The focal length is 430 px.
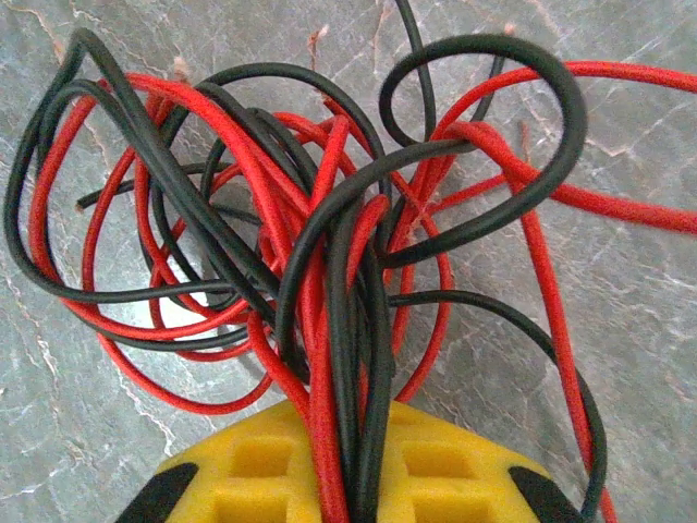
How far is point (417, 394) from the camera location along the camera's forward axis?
0.137 metres

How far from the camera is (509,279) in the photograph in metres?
0.134

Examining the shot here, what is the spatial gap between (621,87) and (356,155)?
0.277ft

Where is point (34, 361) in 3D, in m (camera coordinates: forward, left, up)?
(0.164, 0.124, -0.040)

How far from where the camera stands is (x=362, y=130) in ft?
0.350

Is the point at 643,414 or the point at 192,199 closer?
the point at 192,199

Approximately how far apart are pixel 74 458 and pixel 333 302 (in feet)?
0.517

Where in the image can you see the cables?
(316, 218)

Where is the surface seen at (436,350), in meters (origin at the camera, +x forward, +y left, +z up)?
(0.129, -0.025, -0.028)

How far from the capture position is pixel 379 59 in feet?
0.474

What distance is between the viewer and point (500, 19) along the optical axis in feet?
0.452

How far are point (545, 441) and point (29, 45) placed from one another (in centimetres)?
24.1

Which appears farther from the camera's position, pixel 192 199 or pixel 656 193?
pixel 656 193

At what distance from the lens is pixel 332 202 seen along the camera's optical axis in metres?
0.066

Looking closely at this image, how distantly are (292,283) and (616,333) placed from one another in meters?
0.109

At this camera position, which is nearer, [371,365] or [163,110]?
[371,365]

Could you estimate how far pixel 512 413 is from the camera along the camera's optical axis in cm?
13.2

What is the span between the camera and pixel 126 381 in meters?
0.156
